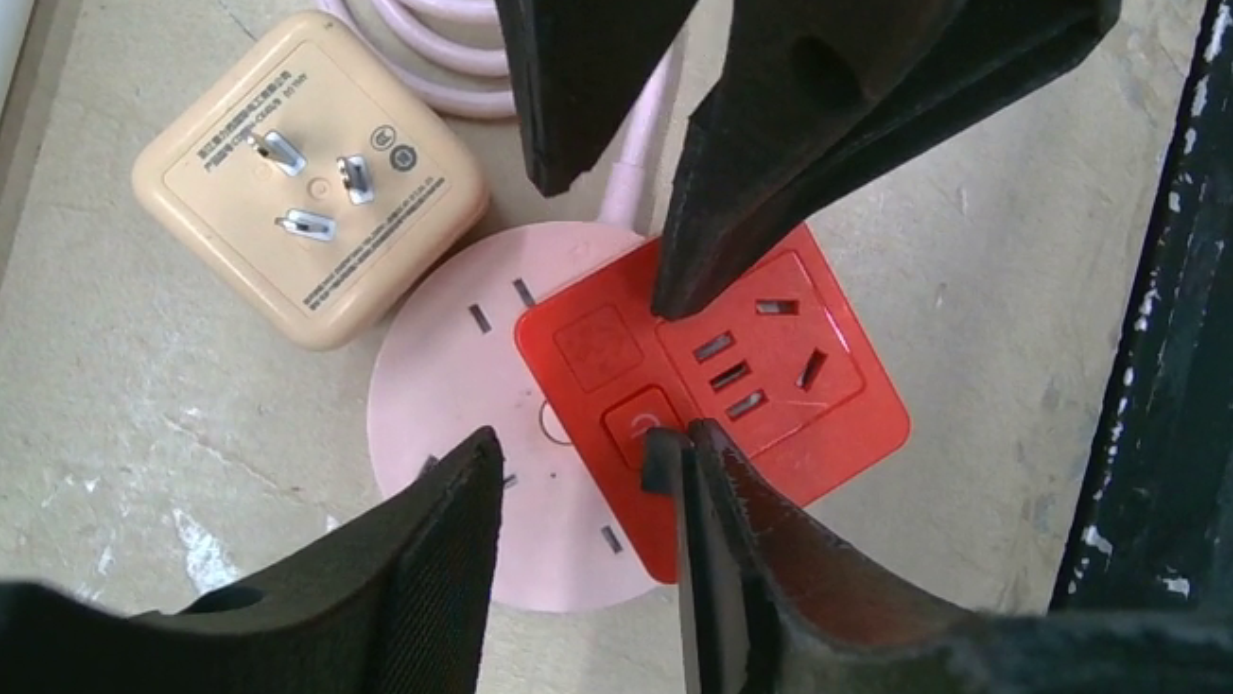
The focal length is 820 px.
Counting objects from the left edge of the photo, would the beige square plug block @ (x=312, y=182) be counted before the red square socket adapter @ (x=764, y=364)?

yes

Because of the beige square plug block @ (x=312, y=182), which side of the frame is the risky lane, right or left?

left

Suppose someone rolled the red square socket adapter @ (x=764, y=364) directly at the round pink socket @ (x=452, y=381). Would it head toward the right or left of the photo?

left

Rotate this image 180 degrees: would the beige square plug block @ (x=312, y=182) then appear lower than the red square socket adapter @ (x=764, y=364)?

yes

